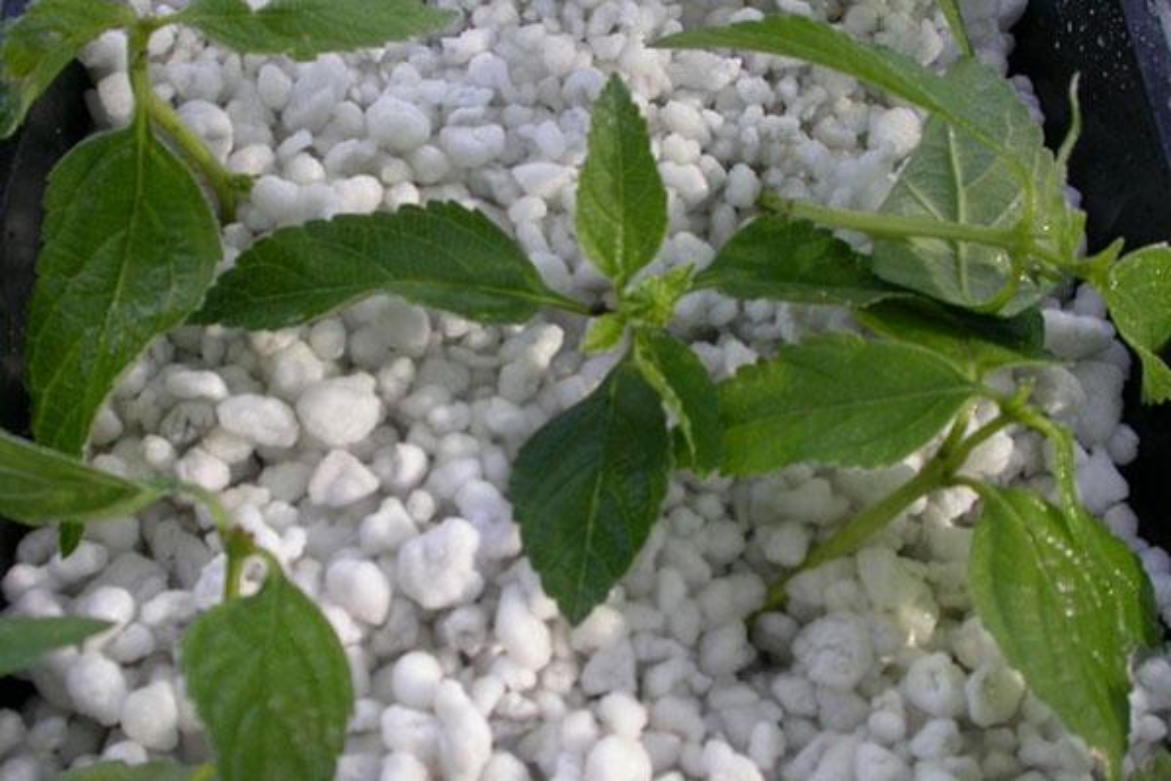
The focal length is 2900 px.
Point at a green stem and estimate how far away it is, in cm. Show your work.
Pixel: (892, 223)
Edge pixels: (762, 205), (1019, 241)
Size in pixels = √((1019 - 762)² + (241 - 205)²) = 260 px
Actual size ≈ 3.6 cm
Depth = focal length · actual size / size in pixels = 2900 · 3.6 / 260 = 40.2 cm
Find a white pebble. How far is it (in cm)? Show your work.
Pixel: (442, 565)
Edge pixels: (414, 600), (471, 526)
Size in pixels = √((471 - 414)² + (600 - 526)²) = 93 px
Actual size ≈ 1.2 cm
Depth = focal length · actual size / size in pixels = 2900 · 1.2 / 93 = 37.4 cm
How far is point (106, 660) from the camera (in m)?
0.375
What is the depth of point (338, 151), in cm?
42.9
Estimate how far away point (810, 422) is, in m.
0.372
